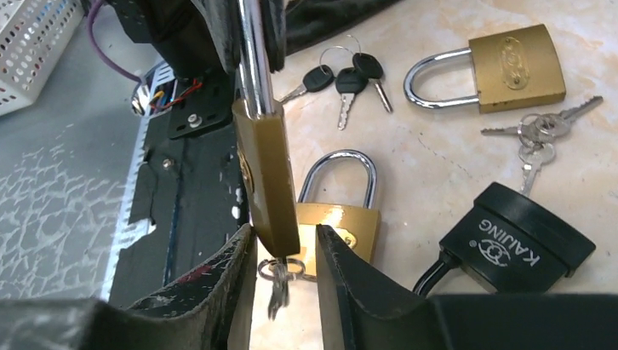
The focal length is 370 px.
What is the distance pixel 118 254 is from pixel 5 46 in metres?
0.399

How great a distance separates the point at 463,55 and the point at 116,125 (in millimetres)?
369

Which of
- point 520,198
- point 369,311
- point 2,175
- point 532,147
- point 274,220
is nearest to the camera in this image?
point 369,311

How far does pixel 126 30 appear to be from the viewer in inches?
13.26

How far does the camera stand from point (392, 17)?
0.350 m

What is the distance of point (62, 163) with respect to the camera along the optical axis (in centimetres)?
41.6

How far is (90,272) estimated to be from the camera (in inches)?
12.20

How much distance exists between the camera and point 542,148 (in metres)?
0.230

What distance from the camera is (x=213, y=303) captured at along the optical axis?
0.237 feet

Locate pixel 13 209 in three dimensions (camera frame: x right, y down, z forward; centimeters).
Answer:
(-33.5, 3.9, 40.3)

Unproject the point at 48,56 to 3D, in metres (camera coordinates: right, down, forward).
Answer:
(-0.404, -0.184, 0.558)

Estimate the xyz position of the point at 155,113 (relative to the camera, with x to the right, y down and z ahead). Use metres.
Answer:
(-0.170, -0.068, 0.403)

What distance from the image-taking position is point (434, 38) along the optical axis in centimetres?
31.7

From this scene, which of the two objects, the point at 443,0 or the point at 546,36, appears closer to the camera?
the point at 546,36

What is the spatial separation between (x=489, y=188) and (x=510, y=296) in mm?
189

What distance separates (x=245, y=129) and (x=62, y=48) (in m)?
0.644

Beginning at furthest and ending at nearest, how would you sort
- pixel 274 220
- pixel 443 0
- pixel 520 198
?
pixel 443 0 → pixel 520 198 → pixel 274 220

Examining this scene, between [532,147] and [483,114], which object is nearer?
[532,147]

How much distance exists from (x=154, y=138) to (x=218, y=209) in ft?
0.431

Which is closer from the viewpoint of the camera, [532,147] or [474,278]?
[474,278]

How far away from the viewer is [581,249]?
0.572 feet

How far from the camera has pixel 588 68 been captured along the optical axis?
0.822 ft

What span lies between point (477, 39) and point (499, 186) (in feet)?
0.442
